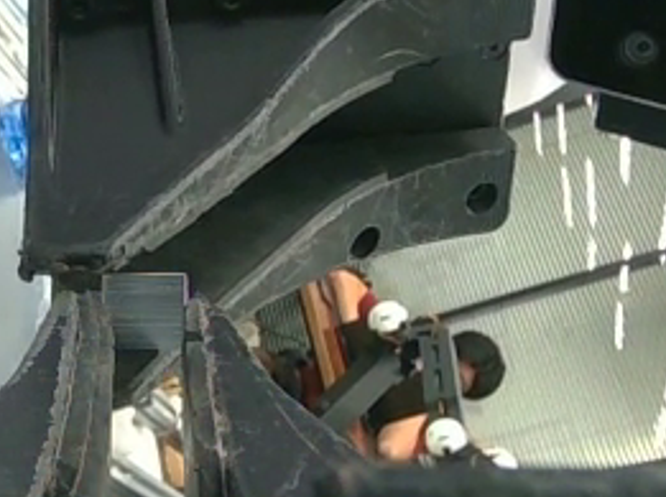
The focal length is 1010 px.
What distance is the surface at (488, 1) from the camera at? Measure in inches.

Somewhere near 8.0 inches.

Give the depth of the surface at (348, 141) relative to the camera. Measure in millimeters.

I'd say 221 millimeters.

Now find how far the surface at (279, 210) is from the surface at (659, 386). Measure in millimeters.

That's roughly 4237 millimeters.

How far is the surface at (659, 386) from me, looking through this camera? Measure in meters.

Close to 4.200 meters.

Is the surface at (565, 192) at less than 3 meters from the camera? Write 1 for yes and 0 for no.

0

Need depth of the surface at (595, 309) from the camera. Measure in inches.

The depth is 169.8 inches.

